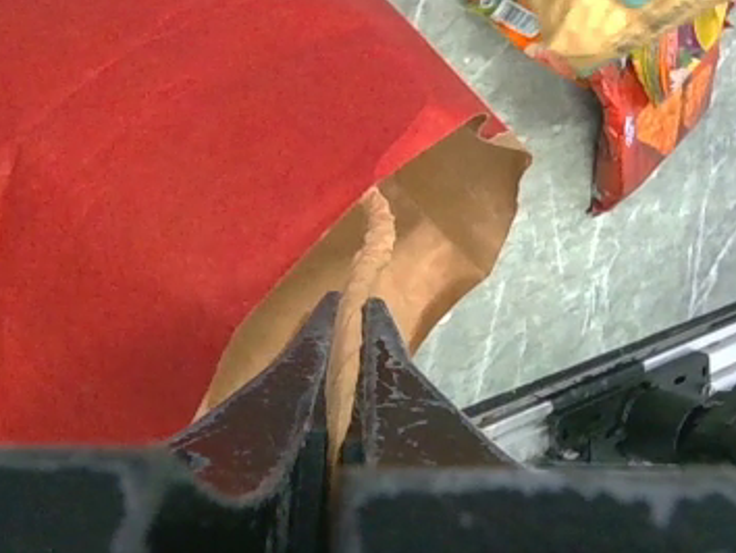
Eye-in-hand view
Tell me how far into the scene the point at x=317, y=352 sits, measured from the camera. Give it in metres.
The point at x=317, y=352 is at a depth of 0.114 meters.
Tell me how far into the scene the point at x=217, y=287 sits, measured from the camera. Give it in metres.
The point at x=217, y=287 is at a depth of 0.171 meters.
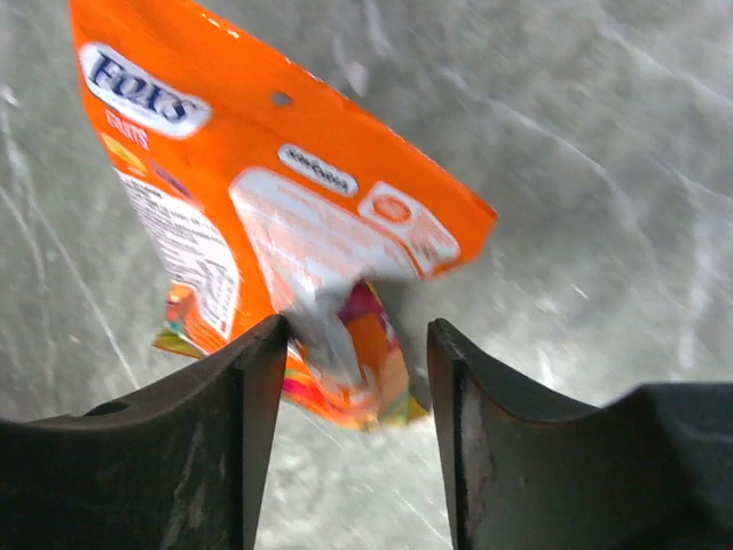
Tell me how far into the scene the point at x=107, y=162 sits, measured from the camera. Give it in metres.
The point at x=107, y=162 is at a depth of 0.222 meters.
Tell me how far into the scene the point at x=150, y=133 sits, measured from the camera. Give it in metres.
The point at x=150, y=133 is at a depth of 0.124 meters.
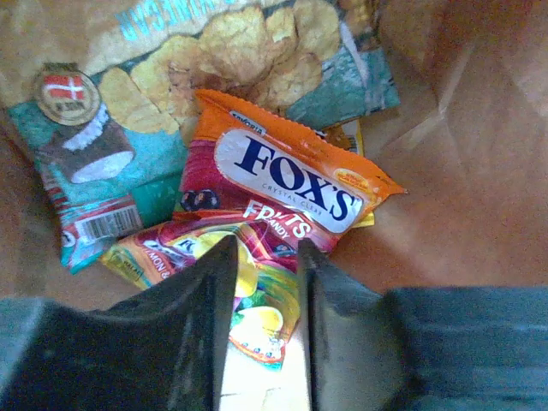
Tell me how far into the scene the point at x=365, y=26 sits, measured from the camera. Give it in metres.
The point at x=365, y=26 is at a depth of 0.199 meters.
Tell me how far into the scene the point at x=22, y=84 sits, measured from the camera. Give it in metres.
The point at x=22, y=84 is at a depth of 0.178 meters.
